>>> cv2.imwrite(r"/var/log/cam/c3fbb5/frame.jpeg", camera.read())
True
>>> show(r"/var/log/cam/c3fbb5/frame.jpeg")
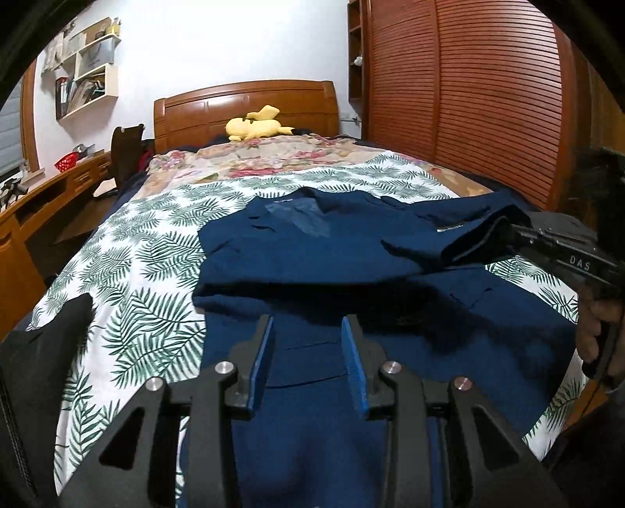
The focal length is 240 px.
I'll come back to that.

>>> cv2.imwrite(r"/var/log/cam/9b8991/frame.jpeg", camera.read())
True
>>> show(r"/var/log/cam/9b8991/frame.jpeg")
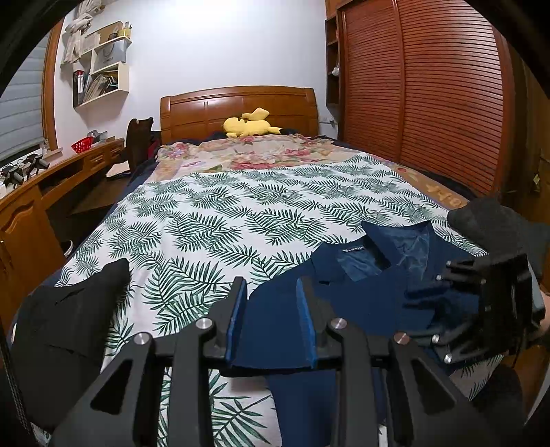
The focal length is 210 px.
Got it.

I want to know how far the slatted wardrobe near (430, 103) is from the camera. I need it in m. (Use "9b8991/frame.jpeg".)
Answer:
0.725
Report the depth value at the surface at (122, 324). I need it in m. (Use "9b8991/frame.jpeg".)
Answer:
0.242
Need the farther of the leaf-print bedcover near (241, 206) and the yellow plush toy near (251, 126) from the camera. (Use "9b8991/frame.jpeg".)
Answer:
yellow plush toy
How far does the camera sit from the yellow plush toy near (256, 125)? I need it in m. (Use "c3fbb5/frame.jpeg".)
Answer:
1.431
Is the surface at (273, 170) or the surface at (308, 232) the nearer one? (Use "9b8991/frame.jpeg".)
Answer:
surface at (308, 232)
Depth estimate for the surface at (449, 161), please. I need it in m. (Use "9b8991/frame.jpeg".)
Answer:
0.730
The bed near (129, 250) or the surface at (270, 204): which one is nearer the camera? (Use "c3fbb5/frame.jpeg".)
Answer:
bed near (129, 250)
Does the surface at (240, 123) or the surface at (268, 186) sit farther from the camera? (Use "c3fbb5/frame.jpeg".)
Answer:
surface at (240, 123)
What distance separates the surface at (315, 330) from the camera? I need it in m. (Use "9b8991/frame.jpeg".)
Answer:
0.076
